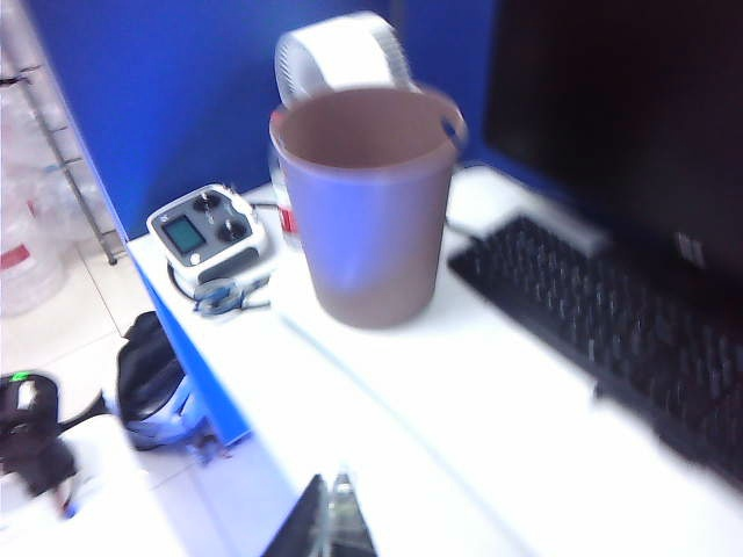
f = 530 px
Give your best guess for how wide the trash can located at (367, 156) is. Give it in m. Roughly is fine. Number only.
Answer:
0.17
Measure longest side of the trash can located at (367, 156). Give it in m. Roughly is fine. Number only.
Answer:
0.28
